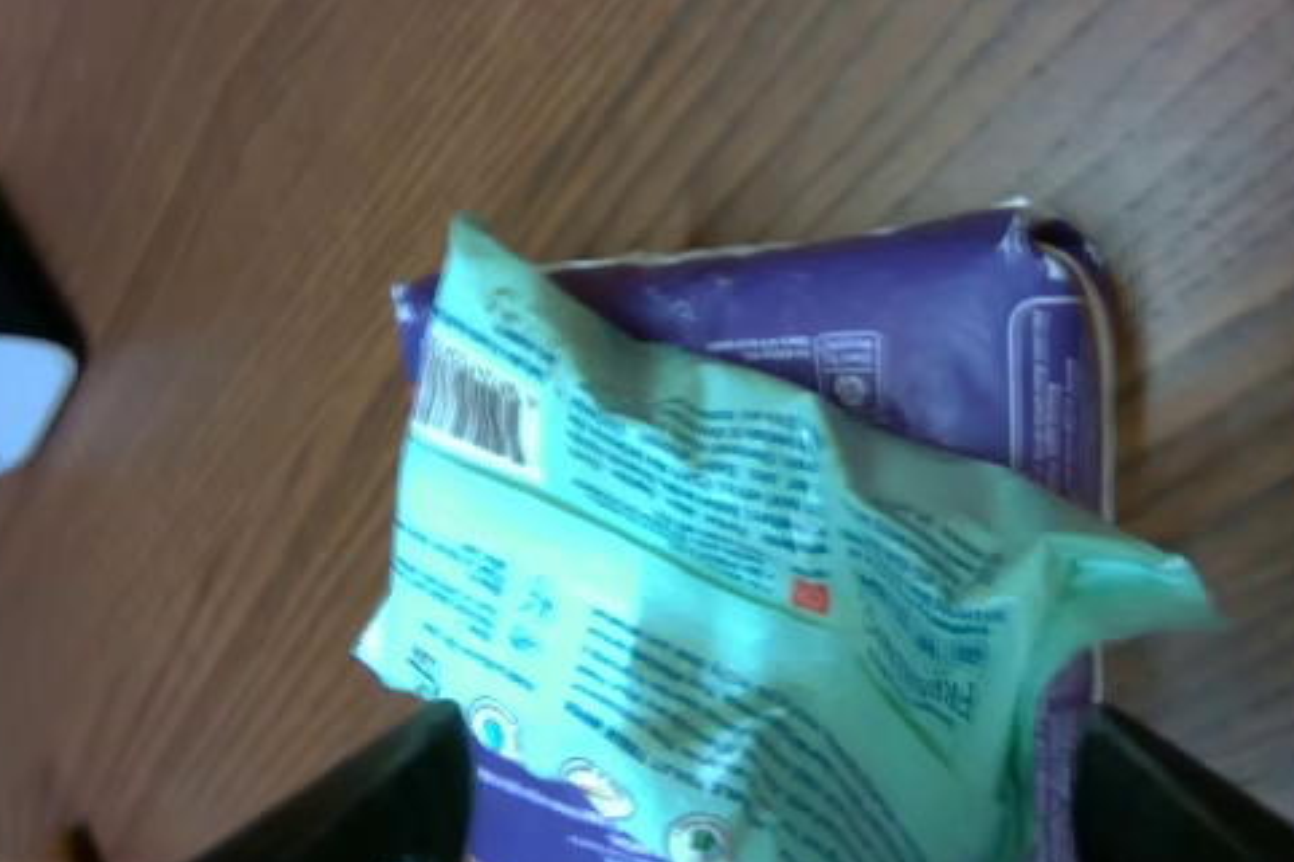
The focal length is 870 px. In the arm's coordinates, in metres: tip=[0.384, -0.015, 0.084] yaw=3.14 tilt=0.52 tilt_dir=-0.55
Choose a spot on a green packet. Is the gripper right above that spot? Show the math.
Green packet: at (755, 605)
Spot straight below the gripper: (846, 667)
Offset right in the picture ~ -0.013 m
Offset up in the picture ~ 0.007 m
Picture right, in the arm's axes = (cos(yaw), sin(yaw)) = (cos(3.14), sin(3.14)) = (-1.000, 0.002)
Picture up, in the arm's axes = (-sin(yaw), cos(yaw)) = (-0.002, -1.000)
Move = offset right * picture right + offset up * picture up = -0.013 * (-1.000, 0.002) + 0.007 * (-0.002, -1.000) = (0.013, -0.007) m
Target = tip + move = (0.384, -0.015) + (0.013, -0.007) = (0.397, -0.022) m
Length of the move = sqrt(0.013**2 + (-0.007)**2) = 0.015 m
Lined up (within 0.02 m)? 0.015 < 0.02, so yes
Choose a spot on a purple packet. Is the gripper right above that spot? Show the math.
Purple packet: at (932, 323)
Spot straight below the gripper: (846, 667)
Offset right in the picture ~ 0.001 m
Offset up in the picture ~ 0.044 m
Picture right, in the arm's axes = (cos(yaw), sin(yaw)) = (cos(3.14), sin(3.14)) = (-1.000, 0.002)
Picture up, in the arm's axes = (-sin(yaw), cos(yaw)) = (-0.002, -1.000)
Move = offset right * picture right + offset up * picture up = 0.001 * (-1.000, 0.002) + 0.044 * (-0.002, -1.000) = (-0.001, -0.044) m
Target = tip + move = (0.384, -0.015) + (-0.001, -0.044) = (0.383, -0.059) m
Length of the move = sqrt((-0.001)**2 + (-0.044)**2) = 0.044 m
Lined up (within 0.02 m)? 0.044 >= 0.02, so no
